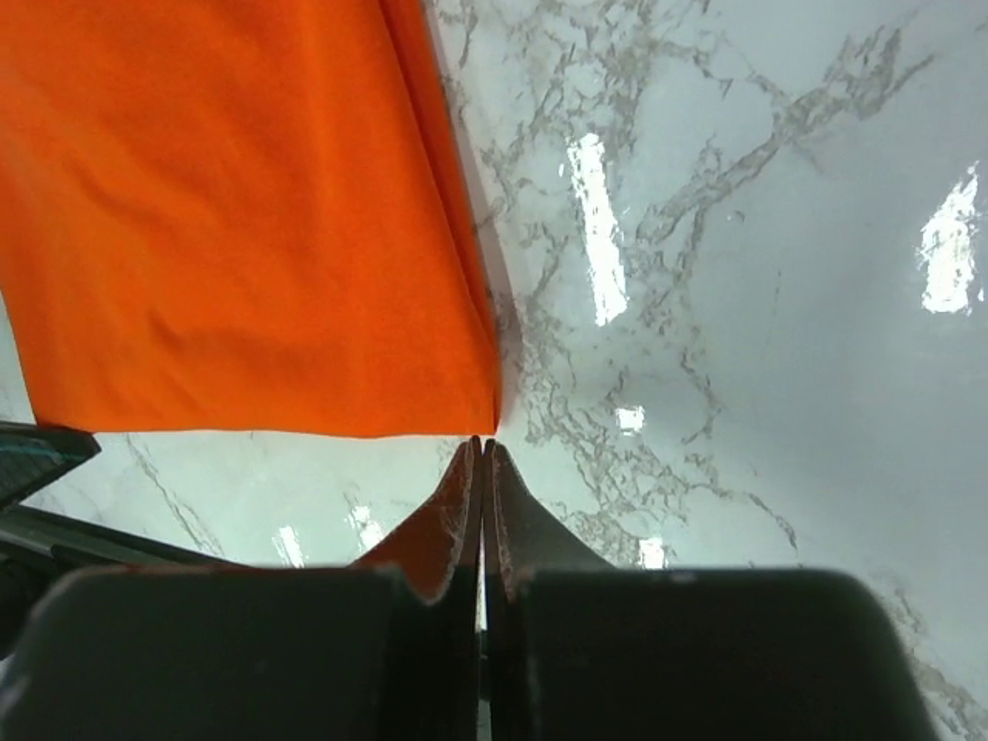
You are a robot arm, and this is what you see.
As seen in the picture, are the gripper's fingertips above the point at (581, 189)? No
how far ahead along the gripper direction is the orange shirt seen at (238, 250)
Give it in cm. Around 7.3 cm
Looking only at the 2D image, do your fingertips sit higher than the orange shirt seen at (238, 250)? No
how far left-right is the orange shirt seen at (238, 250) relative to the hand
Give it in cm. Left: 7.8 cm
